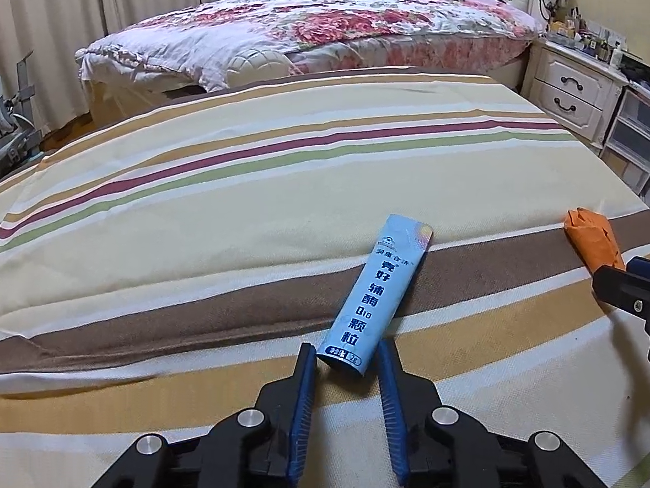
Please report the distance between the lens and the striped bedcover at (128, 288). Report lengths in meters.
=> 0.147 meters.
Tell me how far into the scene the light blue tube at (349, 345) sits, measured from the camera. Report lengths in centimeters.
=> Around 11.9 centimeters.
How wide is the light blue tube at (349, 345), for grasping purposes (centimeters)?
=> Approximately 2.0 centimeters.
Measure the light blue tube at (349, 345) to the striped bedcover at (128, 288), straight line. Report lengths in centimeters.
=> Roughly 11.7 centimeters in a straight line.
